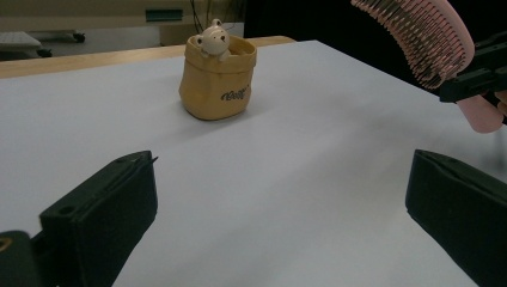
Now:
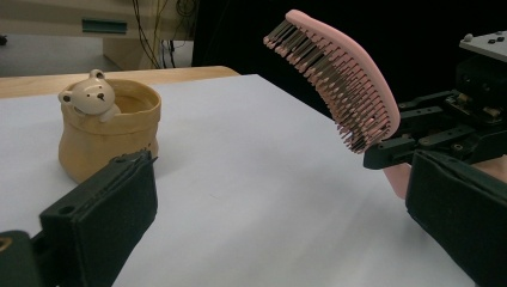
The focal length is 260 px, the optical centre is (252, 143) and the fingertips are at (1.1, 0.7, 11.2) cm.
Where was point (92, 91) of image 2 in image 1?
[217, 34]
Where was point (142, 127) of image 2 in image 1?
[245, 69]
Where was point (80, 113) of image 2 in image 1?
[205, 54]
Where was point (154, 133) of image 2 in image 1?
[251, 77]
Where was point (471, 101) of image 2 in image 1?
out of view
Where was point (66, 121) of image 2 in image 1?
[190, 64]
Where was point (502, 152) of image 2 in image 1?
out of view
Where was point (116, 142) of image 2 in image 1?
[227, 81]
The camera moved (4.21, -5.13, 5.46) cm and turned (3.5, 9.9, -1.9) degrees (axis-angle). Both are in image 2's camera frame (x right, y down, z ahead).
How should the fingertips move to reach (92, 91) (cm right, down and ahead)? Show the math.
Same point in image 1: (217, 34)
Lens distortion: small
With the camera's turn undone = (217, 34) rotated by (-3.5, -9.9, 1.9) degrees = (175, 47)
Parallax in x = 175 - 92 = 83 px
Pixels from centre = 175 - 252 = -77 px
Depth = (focal length * move right - pixels from centre * move ahead) / parallax = (260 * 4.21 - (-77) * 5.46) / 83 = (1094.6 - (-420.42)) / 83 = 1515.02 / 83 = 18.3 cm
Right of the camera = (x - centre x) * depth / focal length = (92 - 252) * 18.3 / 260 = -11.3 cm
Down from the camera = (y - centre y) * depth / focal length = (91 - 143) * 18.3 / 260 = -3.7 cm
Offset = (right, down, depth) - fingertips = (-11.3, -3.7, 18.3) - (1.1, 0.7, 11.2) = (-12.4, -4.4, 7.1) cm
Between the fingers? no
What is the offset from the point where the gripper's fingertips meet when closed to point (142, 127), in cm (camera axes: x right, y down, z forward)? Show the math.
Same point in image 1: (245, 69)
Lens distortion: small
With the camera's turn undone = (245, 69) rotated by (-3.5, -9.9, 1.9) degrees = (202, 84)
Parallax in x = 202 - 142 = 60 px
Pixels from centre = 202 - 252 = -50 px
Depth = (focal length * move right - pixels from centre * move ahead) / parallax = (260 * 4.21 - (-50) * 5.46) / 60 = (1094.6 - (-273)) / 60 = 1367.6 / 60 = 22.8 cm
Right of the camera = (x - centre x) * depth / focal length = (142 - 252) * 22.8 / 260 = -9.6 cm
Down from the camera = (y - centre y) * depth / focal length = (127 - 143) * 22.8 / 260 = -1.4 cm
Offset = (right, down, depth) - fingertips = (-9.6, -1.4, 22.8) - (1.1, 0.7, 11.2) = (-10.7, -2.1, 11.6) cm
Between the fingers? no
